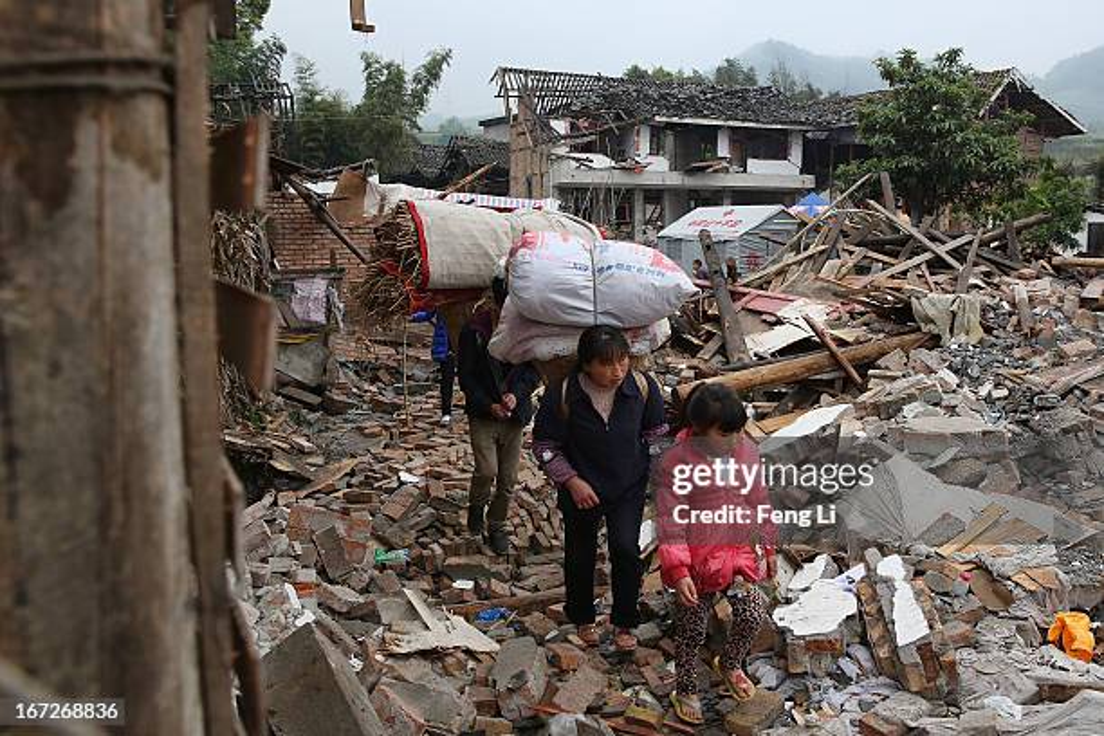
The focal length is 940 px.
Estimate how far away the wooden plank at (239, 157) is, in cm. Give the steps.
Opposite edges: (248, 117), (248, 211)
Actual span ≈ 13.9 cm
Apparent span = 211 − 117 = 94 px
Depth = focal length × actual span ÷ apparent span = 940 × 13.9 ÷ 94 = 139.0 cm
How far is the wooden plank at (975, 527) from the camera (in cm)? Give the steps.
Opposite edges: (943, 556), (1001, 506)
Actual span ≈ 41.3 cm
Apparent span = √((1001 − 943)² + (556 − 506)²) = 77 px
Depth = focal length × actual span ÷ apparent span = 940 × 41.3 ÷ 77 = 504.2 cm
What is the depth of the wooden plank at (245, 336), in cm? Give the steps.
Opposite edges: (248, 288), (256, 394)
Actual span ≈ 15.7 cm
Apparent span = √((256 − 248)² + (394 − 288)²) = 106 px
Depth = focal length × actual span ÷ apparent span = 940 × 15.7 ÷ 106 = 139.2 cm
